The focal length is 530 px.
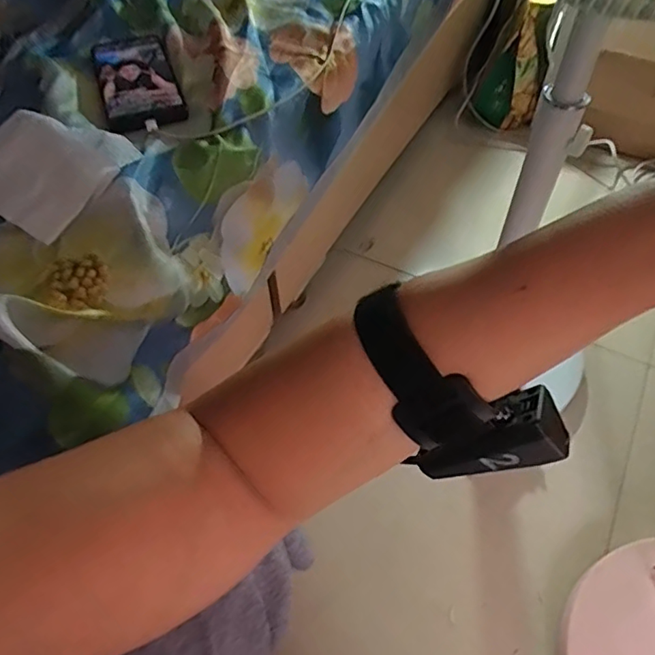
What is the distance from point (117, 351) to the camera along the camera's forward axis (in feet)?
1.466

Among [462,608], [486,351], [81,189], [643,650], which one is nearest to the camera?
[486,351]

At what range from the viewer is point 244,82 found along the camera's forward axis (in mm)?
551

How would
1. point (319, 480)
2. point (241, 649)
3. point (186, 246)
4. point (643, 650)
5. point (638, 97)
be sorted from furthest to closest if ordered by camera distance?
point (638, 97) → point (643, 650) → point (186, 246) → point (241, 649) → point (319, 480)

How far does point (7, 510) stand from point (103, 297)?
0.243 m

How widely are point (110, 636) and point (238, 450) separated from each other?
8.6cm

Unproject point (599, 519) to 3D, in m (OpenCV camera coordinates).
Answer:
(0.381, 0.268, 0.749)

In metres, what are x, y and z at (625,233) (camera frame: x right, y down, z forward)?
(0.099, -0.031, 0.177)

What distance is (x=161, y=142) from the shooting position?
1.662 ft

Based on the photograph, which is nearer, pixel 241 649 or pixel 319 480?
pixel 319 480

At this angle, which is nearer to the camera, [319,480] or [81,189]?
[319,480]

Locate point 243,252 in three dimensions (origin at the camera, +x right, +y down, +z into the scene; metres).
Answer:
(-0.089, -0.080, 0.571)

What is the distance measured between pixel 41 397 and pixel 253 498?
207 millimetres

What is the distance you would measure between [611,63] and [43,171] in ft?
3.571

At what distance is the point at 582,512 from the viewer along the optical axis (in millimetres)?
753

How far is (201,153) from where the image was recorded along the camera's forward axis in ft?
1.630

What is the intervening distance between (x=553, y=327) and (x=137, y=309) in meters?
0.335

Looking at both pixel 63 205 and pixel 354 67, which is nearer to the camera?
pixel 63 205

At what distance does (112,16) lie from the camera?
65.5 centimetres

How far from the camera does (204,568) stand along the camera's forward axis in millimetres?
236

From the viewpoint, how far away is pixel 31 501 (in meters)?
0.205

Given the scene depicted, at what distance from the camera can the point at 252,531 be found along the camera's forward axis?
255 millimetres

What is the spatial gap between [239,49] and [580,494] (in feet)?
2.414
